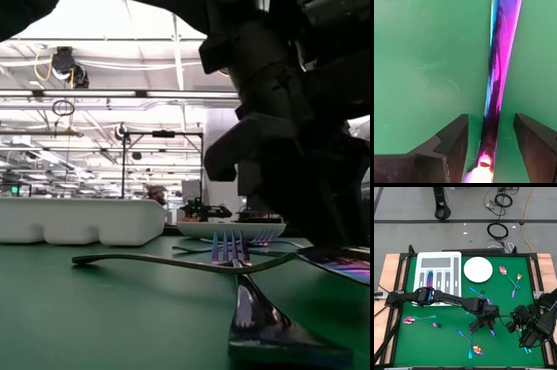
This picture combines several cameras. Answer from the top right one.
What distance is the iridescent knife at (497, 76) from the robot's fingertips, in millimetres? 30 millimetres
